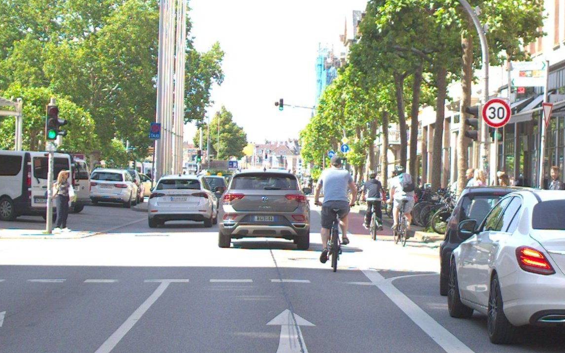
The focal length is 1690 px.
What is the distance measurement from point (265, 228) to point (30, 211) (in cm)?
1602

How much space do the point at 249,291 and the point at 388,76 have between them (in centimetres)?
4298

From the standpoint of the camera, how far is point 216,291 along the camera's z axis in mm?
21165

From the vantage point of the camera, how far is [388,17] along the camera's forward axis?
5232 cm

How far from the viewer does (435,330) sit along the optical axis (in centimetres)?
1660

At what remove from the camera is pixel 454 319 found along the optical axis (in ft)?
58.9

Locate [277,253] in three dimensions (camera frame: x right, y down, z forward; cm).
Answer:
(-9, 137, 3005)

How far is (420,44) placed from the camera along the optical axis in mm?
51454

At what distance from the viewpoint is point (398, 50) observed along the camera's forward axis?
2203 inches

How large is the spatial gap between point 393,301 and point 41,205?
27.2m

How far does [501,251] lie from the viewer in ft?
53.0

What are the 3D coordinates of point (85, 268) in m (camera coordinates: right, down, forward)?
(-3.01, 1.40, 25.84)

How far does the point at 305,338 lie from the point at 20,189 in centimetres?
3216

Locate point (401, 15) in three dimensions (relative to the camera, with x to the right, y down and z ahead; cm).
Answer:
(299, -403, 4242)

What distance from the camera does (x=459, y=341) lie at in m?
15.5

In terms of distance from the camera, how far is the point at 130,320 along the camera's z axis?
17085mm
